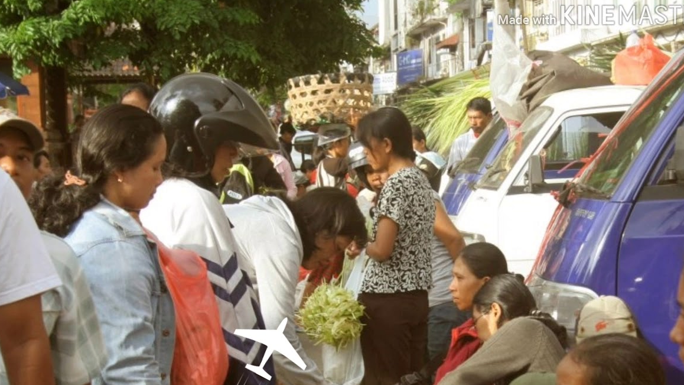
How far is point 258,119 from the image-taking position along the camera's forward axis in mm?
3564

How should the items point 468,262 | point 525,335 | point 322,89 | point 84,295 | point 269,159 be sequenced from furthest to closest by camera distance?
point 269,159, point 322,89, point 468,262, point 525,335, point 84,295

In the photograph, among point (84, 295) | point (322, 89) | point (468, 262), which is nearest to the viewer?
point (84, 295)

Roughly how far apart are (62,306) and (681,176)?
271 centimetres

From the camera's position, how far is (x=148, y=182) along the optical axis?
9.38 ft

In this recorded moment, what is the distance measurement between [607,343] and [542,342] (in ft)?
3.46

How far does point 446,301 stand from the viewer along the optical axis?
19.8 ft

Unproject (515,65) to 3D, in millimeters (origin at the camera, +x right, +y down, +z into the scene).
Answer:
(1538, -1123, 9398)

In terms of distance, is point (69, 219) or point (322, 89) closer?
point (69, 219)

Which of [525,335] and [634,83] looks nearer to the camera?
[525,335]

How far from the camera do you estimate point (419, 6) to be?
67328mm

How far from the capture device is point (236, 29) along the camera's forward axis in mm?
15721

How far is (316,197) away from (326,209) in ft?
0.25

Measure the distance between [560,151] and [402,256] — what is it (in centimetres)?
347

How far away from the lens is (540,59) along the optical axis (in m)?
9.93

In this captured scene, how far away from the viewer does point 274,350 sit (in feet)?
11.8

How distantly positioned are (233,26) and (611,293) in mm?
11918

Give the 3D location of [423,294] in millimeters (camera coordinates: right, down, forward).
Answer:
(429, 535, 5568)

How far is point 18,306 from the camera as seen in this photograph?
7.71ft

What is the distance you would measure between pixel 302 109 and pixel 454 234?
8.28 ft

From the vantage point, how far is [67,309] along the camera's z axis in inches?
98.9

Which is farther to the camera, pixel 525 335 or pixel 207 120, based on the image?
pixel 525 335

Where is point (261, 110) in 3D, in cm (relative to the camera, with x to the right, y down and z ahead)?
(-28, -28, 367)
